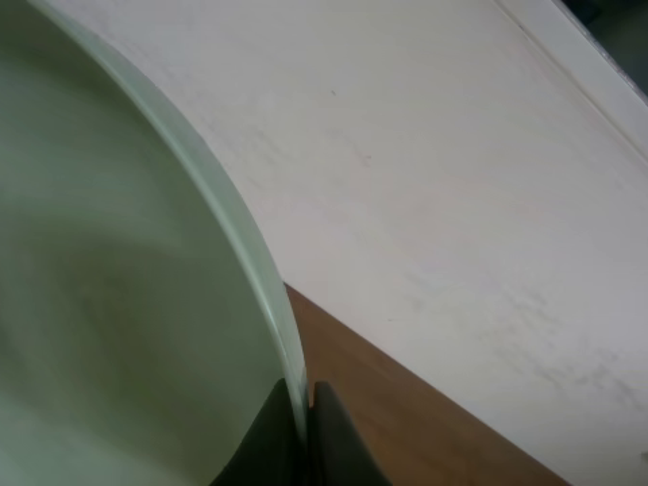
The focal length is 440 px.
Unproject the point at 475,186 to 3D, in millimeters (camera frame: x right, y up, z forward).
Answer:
(145, 54, 427)

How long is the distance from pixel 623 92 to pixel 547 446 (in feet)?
1.745

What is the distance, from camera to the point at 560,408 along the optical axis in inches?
23.73

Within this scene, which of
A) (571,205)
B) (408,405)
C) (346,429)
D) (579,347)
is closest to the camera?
(346,429)

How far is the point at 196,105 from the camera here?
1.400 ft

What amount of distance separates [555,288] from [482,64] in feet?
0.850

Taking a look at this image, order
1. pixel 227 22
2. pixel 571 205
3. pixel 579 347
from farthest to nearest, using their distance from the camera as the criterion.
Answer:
1. pixel 579 347
2. pixel 571 205
3. pixel 227 22

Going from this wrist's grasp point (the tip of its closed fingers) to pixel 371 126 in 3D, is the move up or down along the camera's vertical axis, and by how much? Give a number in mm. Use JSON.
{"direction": "up", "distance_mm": 143}

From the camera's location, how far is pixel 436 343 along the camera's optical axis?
0.571 metres

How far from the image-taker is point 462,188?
0.430 m

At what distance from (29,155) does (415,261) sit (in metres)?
0.427

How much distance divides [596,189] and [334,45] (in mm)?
269

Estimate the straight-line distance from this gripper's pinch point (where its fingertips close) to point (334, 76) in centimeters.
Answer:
34.4

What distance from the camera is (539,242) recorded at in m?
0.451

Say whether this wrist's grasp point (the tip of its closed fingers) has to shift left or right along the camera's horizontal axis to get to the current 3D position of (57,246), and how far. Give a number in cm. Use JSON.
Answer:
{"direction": "left", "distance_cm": 6.9}

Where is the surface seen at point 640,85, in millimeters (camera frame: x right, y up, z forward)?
(262, 131, 373)

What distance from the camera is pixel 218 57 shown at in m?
0.394

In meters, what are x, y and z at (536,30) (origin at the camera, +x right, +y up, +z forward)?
(0.162, 0.162, 0.339)

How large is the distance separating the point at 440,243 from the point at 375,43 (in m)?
0.215

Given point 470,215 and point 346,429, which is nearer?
point 346,429

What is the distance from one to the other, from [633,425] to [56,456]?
697 mm

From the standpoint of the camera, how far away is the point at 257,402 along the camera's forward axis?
10.9 cm

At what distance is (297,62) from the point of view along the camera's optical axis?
38.5cm

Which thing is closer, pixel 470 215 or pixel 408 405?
pixel 470 215

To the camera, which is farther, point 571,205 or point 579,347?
point 579,347

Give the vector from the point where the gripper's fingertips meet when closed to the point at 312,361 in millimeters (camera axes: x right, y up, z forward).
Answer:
(-9, -104, 419)

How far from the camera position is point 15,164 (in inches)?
4.36
